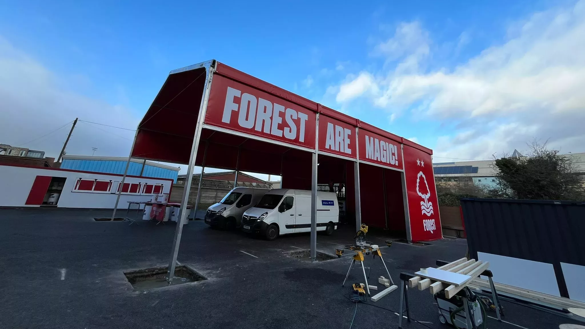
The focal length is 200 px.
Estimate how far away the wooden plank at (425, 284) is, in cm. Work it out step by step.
Edge pixels: (417, 287), (432, 281)
Actual span ≈ 18.1 cm
Apparent span = √((432 − 417)² + (287 − 281)²) = 16 px
Distance = focal length × actual span / apparent span = 200 × 18.1 / 16 = 226.3 cm
